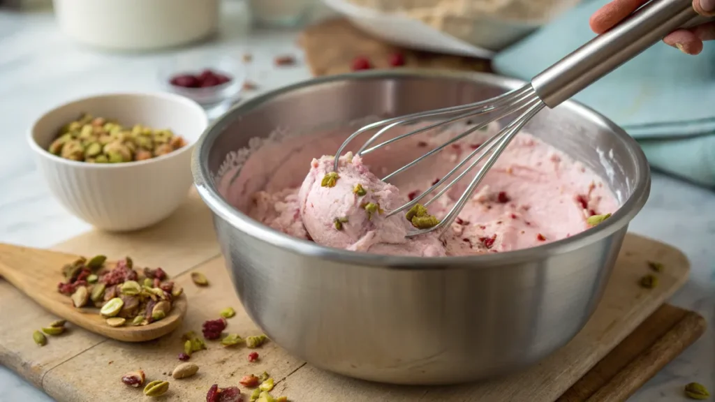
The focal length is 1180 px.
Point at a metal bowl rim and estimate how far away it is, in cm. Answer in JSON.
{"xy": [413, 262], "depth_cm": 55.1}
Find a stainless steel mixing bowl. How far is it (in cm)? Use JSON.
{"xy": [415, 288], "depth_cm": 55.9}
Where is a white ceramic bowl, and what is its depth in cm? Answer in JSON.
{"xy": [122, 180], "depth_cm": 73.2}
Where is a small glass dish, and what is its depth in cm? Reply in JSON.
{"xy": [200, 72], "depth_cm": 100.8}
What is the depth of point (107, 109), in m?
0.817
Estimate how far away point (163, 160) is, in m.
0.737
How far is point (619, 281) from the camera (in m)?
0.716
